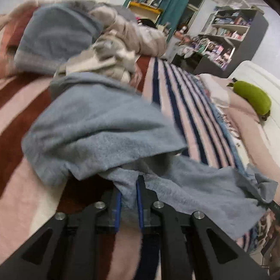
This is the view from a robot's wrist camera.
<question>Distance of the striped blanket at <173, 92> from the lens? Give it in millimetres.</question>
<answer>534 millimetres</answer>
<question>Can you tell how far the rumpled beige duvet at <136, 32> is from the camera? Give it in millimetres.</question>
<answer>586 millimetres</answer>
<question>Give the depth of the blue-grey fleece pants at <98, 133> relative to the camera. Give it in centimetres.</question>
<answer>10.2 centimetres</answer>
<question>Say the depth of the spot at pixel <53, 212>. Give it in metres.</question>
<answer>0.111 metres</answer>
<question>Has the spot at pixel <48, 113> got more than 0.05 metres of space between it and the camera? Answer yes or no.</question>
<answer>yes</answer>
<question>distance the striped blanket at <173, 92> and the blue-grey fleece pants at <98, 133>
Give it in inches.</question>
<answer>20.1 inches</answer>
